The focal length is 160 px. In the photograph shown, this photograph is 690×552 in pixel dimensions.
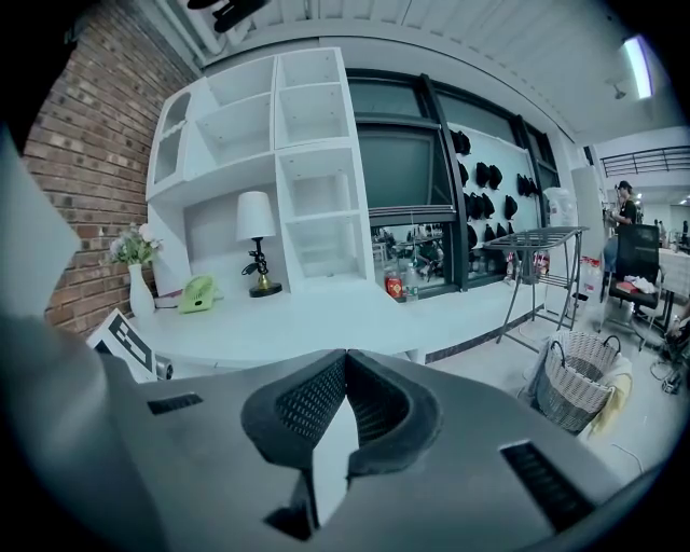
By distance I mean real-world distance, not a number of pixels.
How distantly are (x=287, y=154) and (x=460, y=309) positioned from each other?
1.351 meters

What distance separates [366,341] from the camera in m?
0.231

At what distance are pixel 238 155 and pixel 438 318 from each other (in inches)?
61.33

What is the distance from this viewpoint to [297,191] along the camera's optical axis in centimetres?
78.7

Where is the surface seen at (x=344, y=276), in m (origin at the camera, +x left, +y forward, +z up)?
(0.009, 0.688, -0.023)

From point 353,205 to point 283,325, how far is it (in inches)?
20.08

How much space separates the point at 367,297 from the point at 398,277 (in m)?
0.938

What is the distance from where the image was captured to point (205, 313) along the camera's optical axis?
0.416 m

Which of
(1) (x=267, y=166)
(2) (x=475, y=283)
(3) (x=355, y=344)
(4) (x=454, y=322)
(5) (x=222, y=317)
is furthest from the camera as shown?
(2) (x=475, y=283)

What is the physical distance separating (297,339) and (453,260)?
1475 millimetres

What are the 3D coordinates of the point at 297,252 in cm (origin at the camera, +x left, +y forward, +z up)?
(21.0, 67.3, 7.7)

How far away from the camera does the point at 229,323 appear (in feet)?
1.127

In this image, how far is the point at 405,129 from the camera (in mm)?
1096

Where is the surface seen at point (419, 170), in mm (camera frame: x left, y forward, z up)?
(-637, 1223, 873)

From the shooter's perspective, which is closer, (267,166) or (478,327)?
(267,166)

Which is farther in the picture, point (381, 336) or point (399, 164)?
point (399, 164)

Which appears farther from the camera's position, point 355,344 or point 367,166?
point 367,166

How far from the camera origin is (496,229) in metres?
1.276

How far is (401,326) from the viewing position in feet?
0.853

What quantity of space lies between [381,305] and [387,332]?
0.367 feet

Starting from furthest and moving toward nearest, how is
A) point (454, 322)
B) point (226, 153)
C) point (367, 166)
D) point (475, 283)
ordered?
point (475, 283) > point (367, 166) > point (454, 322) > point (226, 153)

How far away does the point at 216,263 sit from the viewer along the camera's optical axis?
800 millimetres

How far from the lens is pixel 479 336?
1.015 metres
